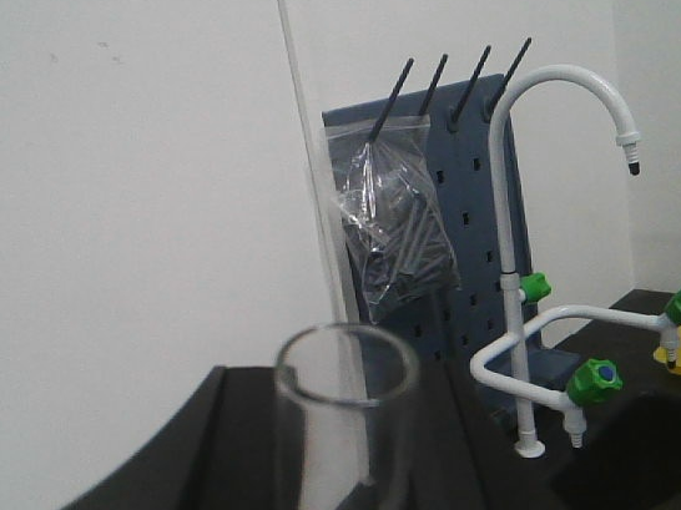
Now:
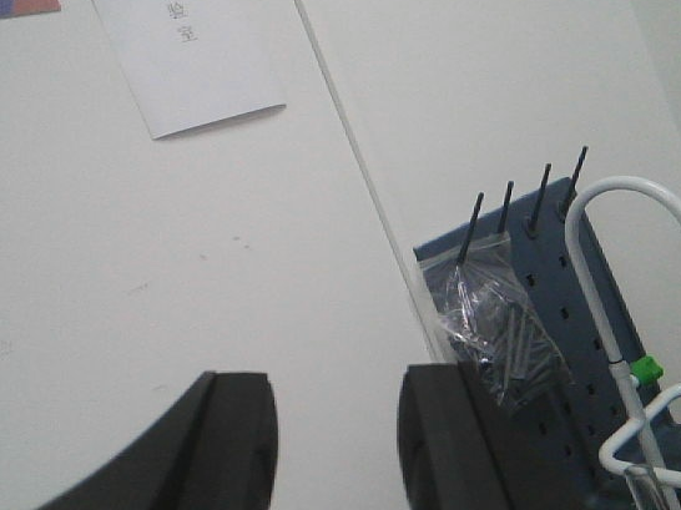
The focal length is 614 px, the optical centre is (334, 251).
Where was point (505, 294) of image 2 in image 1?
[413, 184]
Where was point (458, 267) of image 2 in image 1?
[368, 144]
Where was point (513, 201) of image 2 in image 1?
[440, 85]
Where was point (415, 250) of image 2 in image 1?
[324, 114]
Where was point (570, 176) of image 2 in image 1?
[505, 72]
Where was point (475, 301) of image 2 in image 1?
[379, 185]
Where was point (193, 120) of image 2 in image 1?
out of view
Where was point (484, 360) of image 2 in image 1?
[375, 250]
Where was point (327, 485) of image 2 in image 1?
[175, 356]
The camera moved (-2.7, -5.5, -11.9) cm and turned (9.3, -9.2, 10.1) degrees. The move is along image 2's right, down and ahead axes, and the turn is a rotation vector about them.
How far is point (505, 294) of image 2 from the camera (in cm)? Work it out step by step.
In image 1: (413, 184)
Lens distortion: small
Corrected for the turn = (413, 184) rotated by (-9.3, 9.2, -10.1) degrees = (510, 261)
Parallax in y = 261 − 294 = -33 px
Pixels from centre = 261 − 251 = 10 px
Depth = (focal length × move down − pixels from centre × move ahead) / parallax = (614 × (-5.5) − 10 × (-11.9)) / (-33) = (-3377 − (-119)) / (-33) = -3258 / (-33) = 98.7 cm
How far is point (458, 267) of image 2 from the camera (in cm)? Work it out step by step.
In image 1: (368, 144)
Lens distortion: small
Corrected for the turn = (368, 144) rotated by (-9.3, 9.2, -10.1) degrees = (456, 230)
Parallax in y = 230 − 267 = -37 px
Pixels from centre = 230 − 251 = -21 px
Depth = (focal length × move down − pixels from centre × move ahead) / parallax = (614 × (-5.5) − (-21) × (-11.9)) / (-37) = (-3377 − 249.9) / (-37) = -3626.9 / (-37) = 98.0 cm
